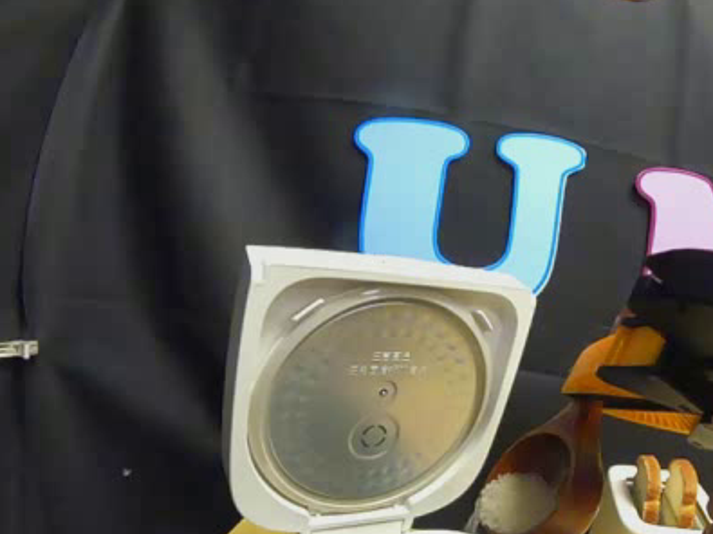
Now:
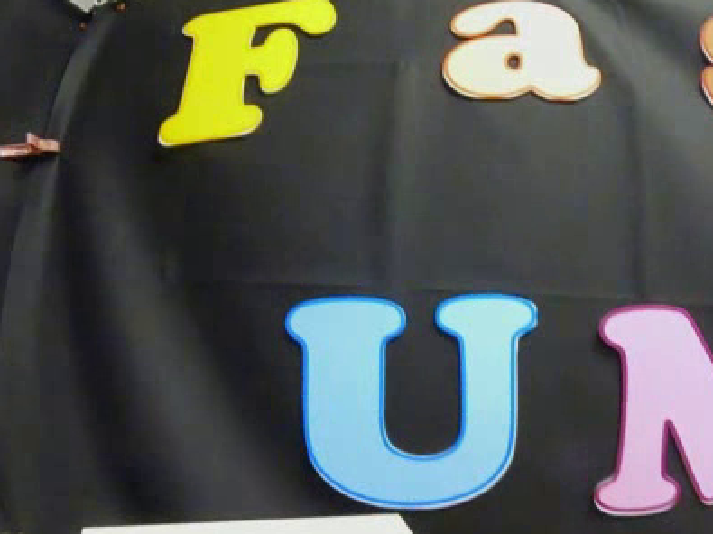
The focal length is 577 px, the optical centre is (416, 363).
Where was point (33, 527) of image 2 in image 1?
[51, 332]
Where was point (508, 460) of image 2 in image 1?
[545, 281]
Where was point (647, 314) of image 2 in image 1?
[677, 177]
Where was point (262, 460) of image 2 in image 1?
hidden
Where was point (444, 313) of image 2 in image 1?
[505, 144]
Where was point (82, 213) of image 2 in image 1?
[151, 28]
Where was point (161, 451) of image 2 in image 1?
[206, 247]
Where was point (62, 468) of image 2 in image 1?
[92, 268]
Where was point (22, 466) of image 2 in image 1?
[50, 266]
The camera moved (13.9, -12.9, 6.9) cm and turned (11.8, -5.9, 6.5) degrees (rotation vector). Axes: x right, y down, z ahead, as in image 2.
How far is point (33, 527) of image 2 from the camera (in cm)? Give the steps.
In image 1: (51, 332)
Lens distortion: too large to triangulate
Depth ≈ 75.4 cm
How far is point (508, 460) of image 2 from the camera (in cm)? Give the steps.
In image 1: (545, 281)
Lens distortion: too large to triangulate
Depth ≈ 71.9 cm
